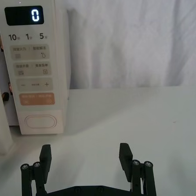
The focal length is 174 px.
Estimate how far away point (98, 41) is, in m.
0.55
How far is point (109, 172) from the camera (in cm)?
25.9
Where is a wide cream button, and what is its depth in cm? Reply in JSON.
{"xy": [41, 122], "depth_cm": 31.0}
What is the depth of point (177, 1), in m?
0.50
